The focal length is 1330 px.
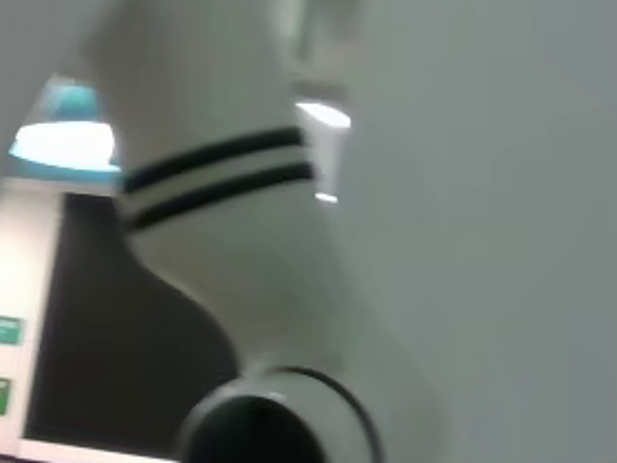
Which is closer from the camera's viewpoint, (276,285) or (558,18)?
(276,285)

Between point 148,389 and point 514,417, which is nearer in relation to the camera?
point 514,417

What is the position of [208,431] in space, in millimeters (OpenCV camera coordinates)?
(-30, 60, 399)

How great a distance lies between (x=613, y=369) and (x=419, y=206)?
0.143 metres

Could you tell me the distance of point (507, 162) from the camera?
743 mm

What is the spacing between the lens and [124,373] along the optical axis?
5.212 m

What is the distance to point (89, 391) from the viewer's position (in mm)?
5260

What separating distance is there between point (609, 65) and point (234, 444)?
1.361 feet

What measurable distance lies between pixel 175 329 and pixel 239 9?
15.591ft

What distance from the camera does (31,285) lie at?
539.2cm

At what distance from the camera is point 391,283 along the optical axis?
757 millimetres

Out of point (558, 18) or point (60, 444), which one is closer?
point (558, 18)

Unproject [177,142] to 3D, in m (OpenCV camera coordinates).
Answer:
(-0.042, -0.029, 0.439)

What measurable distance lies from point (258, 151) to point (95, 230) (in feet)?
16.339

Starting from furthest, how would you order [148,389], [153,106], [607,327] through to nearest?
[148,389] > [607,327] > [153,106]

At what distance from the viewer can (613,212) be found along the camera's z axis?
0.719 m

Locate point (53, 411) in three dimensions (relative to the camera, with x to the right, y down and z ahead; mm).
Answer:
(-994, 707, 5310)

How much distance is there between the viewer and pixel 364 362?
1.457 ft

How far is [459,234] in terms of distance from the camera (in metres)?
0.747

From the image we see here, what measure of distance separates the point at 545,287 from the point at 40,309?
4.791 metres

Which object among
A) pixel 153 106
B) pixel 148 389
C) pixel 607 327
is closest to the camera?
pixel 153 106

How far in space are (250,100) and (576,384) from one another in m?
0.342

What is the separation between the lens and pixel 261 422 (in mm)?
393
